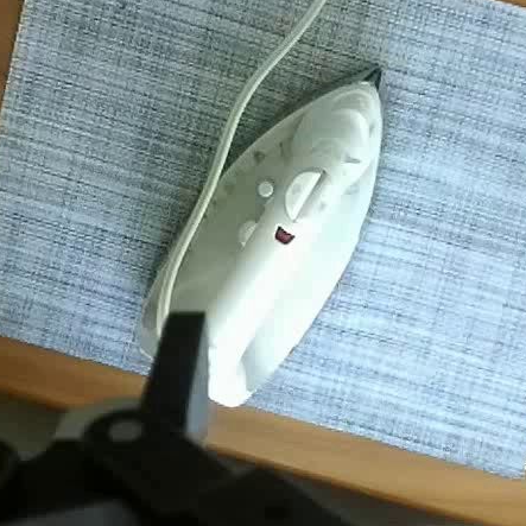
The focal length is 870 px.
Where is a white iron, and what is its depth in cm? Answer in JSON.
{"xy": [277, 236], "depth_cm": 51.5}
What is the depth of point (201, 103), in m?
0.630
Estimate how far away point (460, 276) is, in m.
0.644
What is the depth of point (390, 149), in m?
0.631
